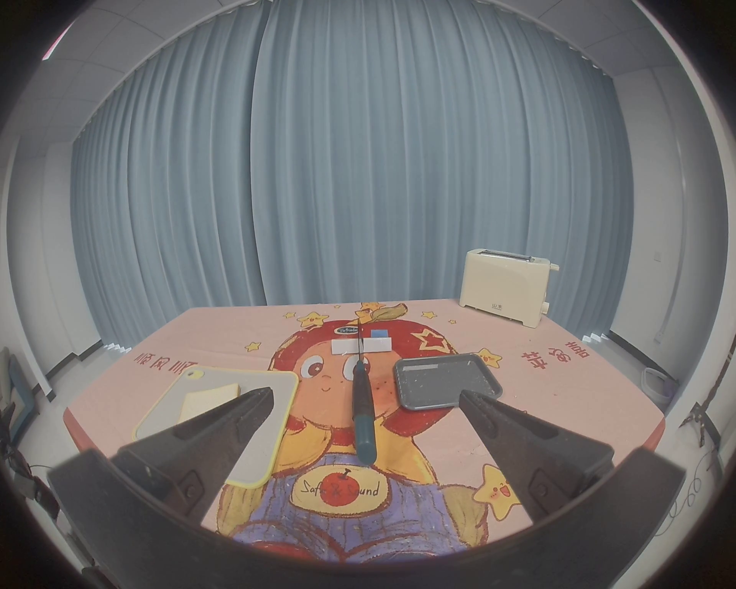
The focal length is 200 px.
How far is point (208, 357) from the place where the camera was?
1.155 feet

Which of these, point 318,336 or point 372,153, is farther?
point 372,153

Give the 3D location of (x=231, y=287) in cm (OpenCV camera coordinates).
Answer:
(-85.4, -4.3, 110.2)

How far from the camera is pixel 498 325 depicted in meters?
0.44

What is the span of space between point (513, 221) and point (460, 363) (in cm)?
114.2

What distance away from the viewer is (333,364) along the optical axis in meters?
0.35

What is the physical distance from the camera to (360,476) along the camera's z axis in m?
0.17

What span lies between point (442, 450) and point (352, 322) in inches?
13.96

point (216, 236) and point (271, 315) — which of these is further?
point (216, 236)

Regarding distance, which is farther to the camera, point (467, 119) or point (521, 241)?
point (521, 241)

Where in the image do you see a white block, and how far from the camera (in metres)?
[377, 346], 0.378 metres

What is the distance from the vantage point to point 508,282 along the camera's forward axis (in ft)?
1.44

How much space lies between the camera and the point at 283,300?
113.1 centimetres

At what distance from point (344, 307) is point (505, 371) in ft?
1.44

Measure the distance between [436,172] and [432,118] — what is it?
1.001 feet

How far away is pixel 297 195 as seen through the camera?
942 mm

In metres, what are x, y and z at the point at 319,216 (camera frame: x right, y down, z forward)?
(-0.260, -0.417, 1.017)

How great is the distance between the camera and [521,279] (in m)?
0.41
